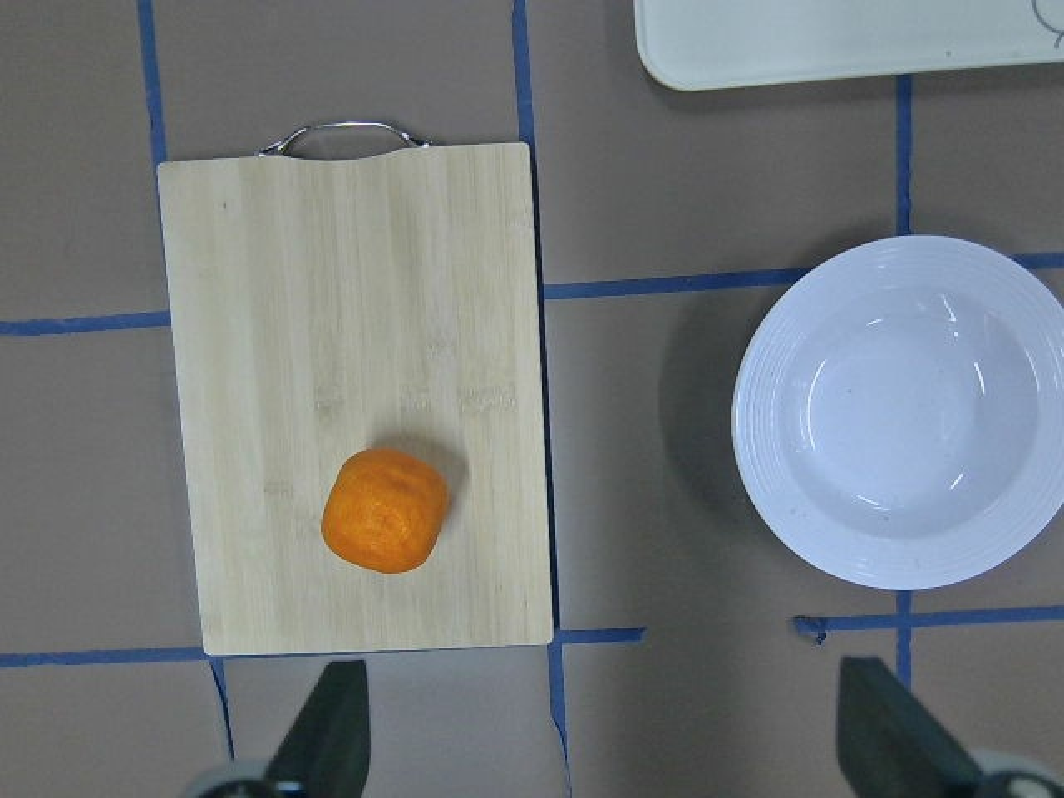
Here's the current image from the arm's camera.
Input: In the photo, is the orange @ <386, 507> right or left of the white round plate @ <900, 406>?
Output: left
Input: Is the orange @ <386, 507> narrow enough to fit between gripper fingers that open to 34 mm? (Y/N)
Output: N
